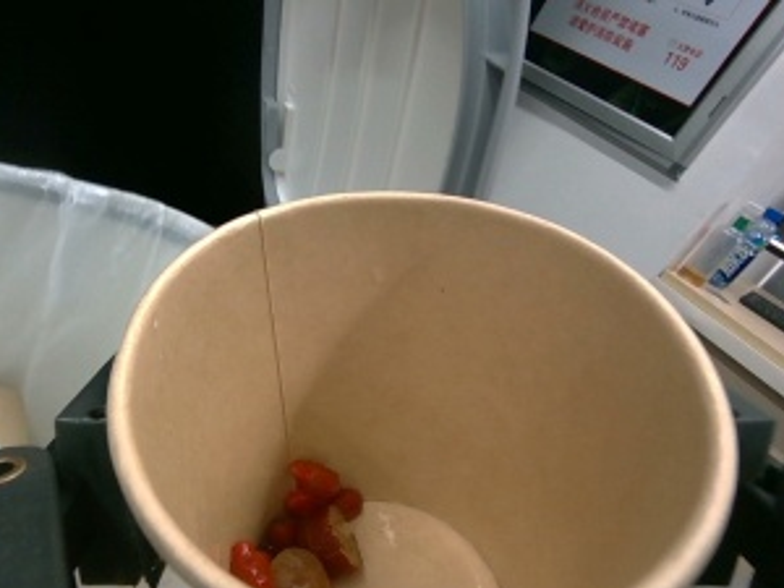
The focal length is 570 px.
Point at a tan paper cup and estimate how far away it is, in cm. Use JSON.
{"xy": [403, 335], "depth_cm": 12.3}
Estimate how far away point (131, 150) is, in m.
0.78
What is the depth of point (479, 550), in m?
0.14
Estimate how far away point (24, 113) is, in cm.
70.2
